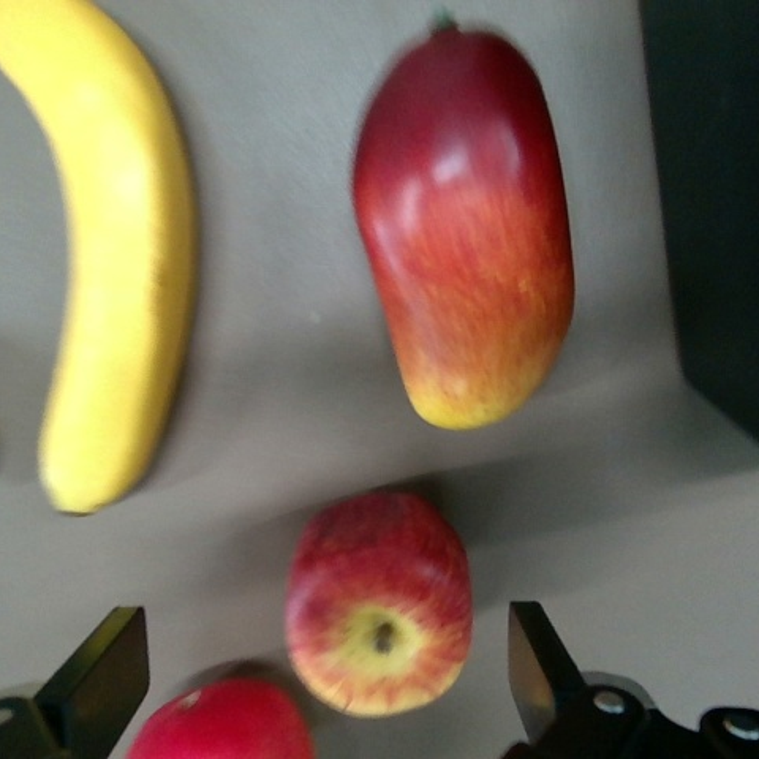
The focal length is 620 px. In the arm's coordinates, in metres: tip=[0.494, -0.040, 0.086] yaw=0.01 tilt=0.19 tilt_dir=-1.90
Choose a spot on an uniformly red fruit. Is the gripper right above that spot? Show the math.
Uniformly red fruit: at (225, 725)
Spot straight below the gripper: (346, 543)
Offset right in the image: about -0.051 m
Offset up in the image: about -0.083 m
Image right, in the arm's axes = (cos(yaw), sin(yaw)) = (cos(0.01), sin(0.01)) = (1.000, 0.010)
Image up, in the arm's axes = (-sin(yaw), cos(yaw)) = (-0.010, 1.000)
Move = offset right * image right + offset up * image up = -0.051 * (1.000, 0.010) + (-0.083) * (-0.010, 1.000) = (-0.050, -0.084) m
Target = tip + move = (0.494, -0.040) + (-0.050, -0.084) = (0.444, -0.124) m
Distance to move = sqrt((-0.050)^2 + (-0.084)^2) = 0.098 m
Lined up (within 0.02 m)? 0.098 >= 0.02, so no
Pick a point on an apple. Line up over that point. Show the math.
Apple: at (378, 623)
Spot straight below the gripper: (346, 543)
Offset right in the image: about 0.011 m
Offset up in the image: about -0.023 m
Image right, in the arm's axes = (cos(yaw), sin(yaw)) = (cos(0.01), sin(0.01)) = (1.000, 0.010)
Image up, in the arm's axes = (-sin(yaw), cos(yaw)) = (-0.010, 1.000)
Move = offset right * image right + offset up * image up = 0.011 * (1.000, 0.010) + (-0.023) * (-0.010, 1.000) = (0.011, -0.023) m
Target = tip + move = (0.494, -0.040) + (0.011, -0.023) = (0.505, -0.063) m
Distance to move = sqrt(0.011^2 + (-0.023)^2) = 0.025 m
Already lined up (within 0.02 m)? 0.025 >= 0.02, so no
